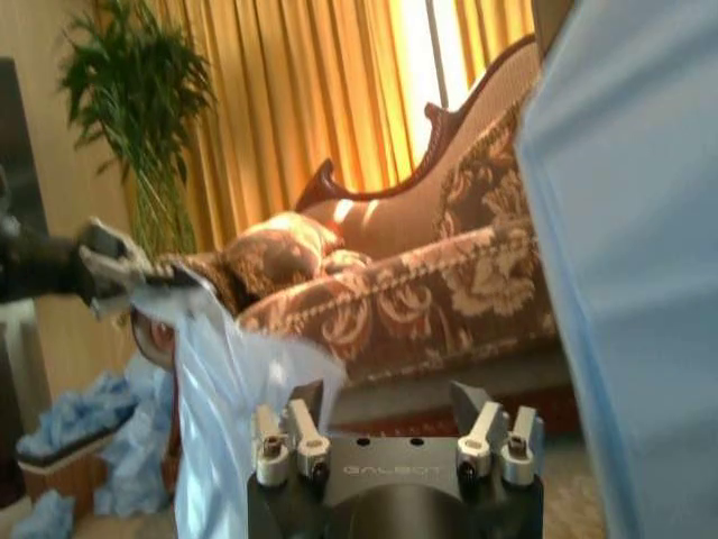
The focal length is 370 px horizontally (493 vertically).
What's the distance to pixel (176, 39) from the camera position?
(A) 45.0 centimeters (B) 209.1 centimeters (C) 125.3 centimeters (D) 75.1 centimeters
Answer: (B)
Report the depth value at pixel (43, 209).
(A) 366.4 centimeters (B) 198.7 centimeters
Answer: (B)
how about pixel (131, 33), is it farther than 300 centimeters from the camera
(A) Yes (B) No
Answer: (B)
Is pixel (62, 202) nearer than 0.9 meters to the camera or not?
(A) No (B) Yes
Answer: (A)
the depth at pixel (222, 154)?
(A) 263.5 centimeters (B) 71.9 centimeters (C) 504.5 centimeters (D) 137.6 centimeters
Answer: (A)
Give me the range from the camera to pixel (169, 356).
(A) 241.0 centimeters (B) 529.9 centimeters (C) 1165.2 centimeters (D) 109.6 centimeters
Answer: (D)
